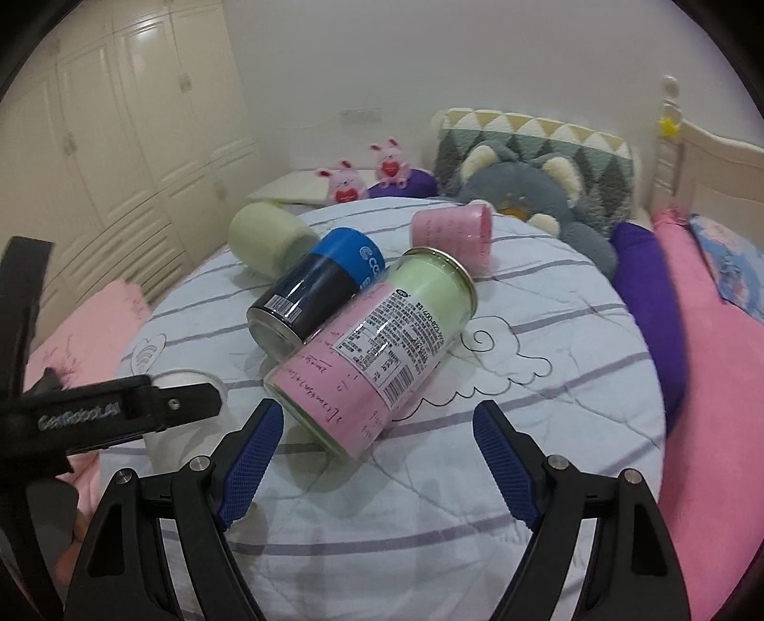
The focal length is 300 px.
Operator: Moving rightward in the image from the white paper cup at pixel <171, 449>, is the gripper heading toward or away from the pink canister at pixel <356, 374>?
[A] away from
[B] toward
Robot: [B] toward
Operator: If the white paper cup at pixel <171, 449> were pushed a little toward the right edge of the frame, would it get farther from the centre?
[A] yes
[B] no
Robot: [B] no
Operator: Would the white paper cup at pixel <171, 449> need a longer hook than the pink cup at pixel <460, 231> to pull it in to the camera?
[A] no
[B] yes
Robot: [A] no
